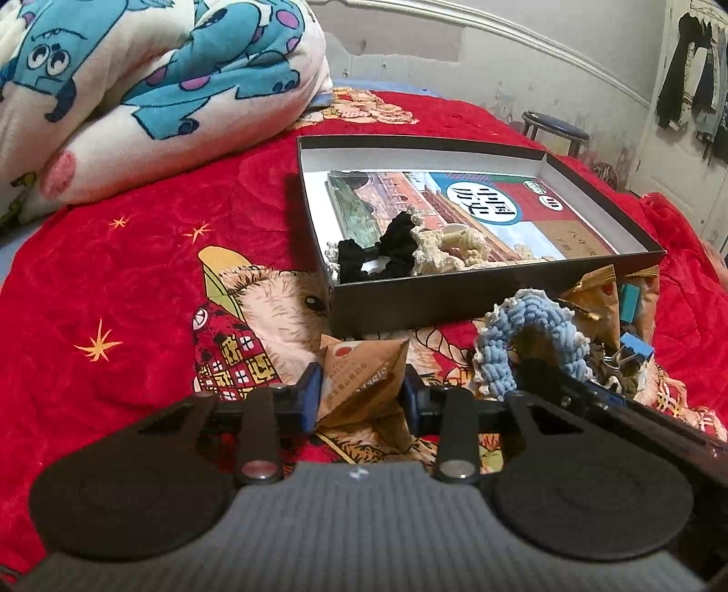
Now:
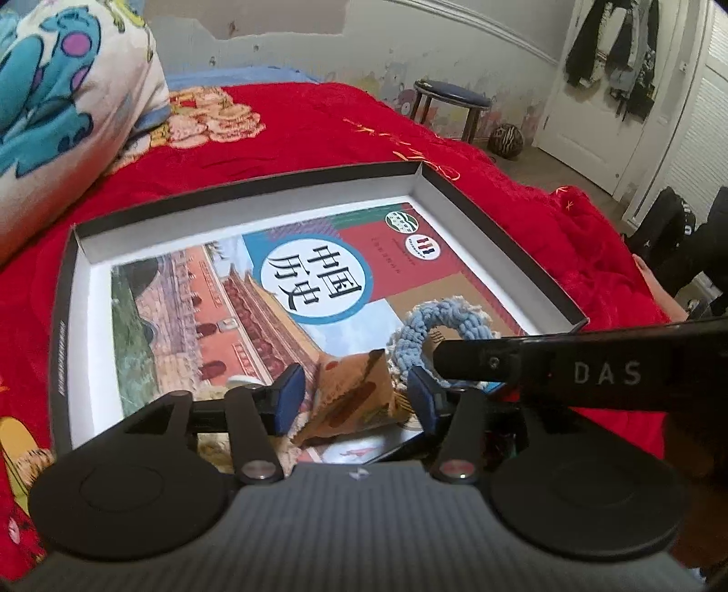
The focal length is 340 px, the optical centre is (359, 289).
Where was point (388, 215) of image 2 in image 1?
[525, 182]
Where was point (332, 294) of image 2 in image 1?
[497, 212]
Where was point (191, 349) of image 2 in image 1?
hidden
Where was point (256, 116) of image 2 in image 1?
[408, 113]
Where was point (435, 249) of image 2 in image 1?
[559, 206]
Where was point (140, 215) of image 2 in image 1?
[354, 142]
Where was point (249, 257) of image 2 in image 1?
[436, 184]
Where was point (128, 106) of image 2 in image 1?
[315, 80]
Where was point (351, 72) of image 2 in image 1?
[466, 99]
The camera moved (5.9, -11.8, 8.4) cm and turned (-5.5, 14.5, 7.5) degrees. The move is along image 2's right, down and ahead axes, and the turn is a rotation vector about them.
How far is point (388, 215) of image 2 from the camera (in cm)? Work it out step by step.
In image 1: (525, 182)
Lens distortion: too large to triangulate
Estimated depth: about 29.9 cm
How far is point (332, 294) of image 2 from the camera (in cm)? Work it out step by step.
In image 1: (497, 212)
Lens distortion: too large to triangulate
Estimated depth: about 22.9 cm
